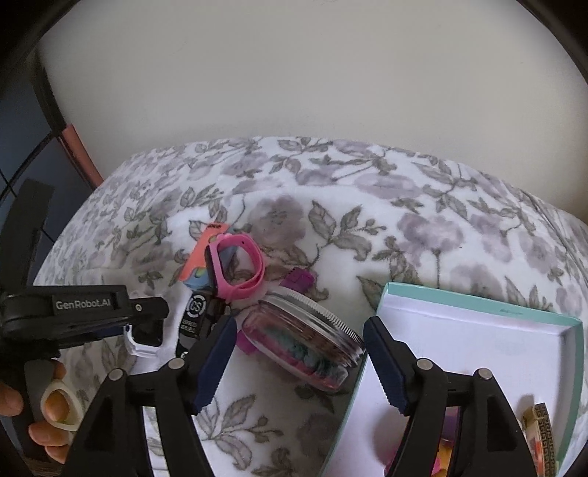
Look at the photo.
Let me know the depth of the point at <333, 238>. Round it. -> 21 centimeters
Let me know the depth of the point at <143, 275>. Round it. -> 22 centimeters
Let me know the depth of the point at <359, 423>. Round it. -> 12 centimeters
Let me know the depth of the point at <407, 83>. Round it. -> 21 centimeters
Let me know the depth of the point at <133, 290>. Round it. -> 21 centimeters
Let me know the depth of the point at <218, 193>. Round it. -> 29 centimeters
